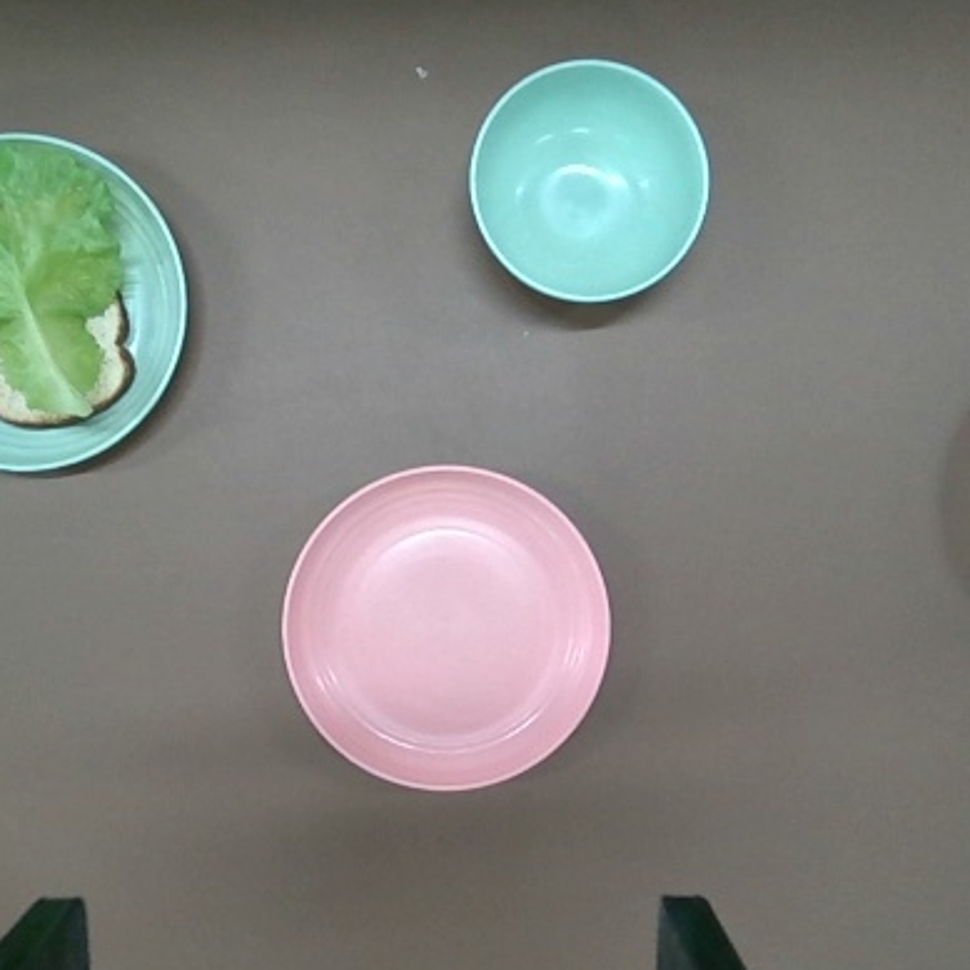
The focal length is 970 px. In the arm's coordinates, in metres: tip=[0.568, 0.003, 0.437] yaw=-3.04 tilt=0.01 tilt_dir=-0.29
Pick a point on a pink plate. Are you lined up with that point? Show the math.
Pink plate: at (447, 619)
Where the gripper would land: (427, 595)
Offset right in the picture ≈ 0.013 m
Offset up in the picture ≈ -0.015 m
Picture right, in the arm's axes = (cos(yaw), sin(yaw)) = (cos(-3.04), sin(-3.04)) = (-0.995, -0.101)
Picture up, in the arm's axes = (-sin(yaw), cos(yaw)) = (0.101, -0.995)
Move = offset right × picture right + offset up × picture up = 0.013 × (-0.995, -0.101) + (-0.015) × (0.101, -0.995) = (-0.014, 0.014) m
Goal = tip + move = (0.568, 0.003) + (-0.014, 0.014) = (0.554, 0.017) m
Distance to move = √((-0.014)² + 0.014²) = 0.01980 m
Lined up (within 0.02 m)? 0.01980 < 0.02, so yes
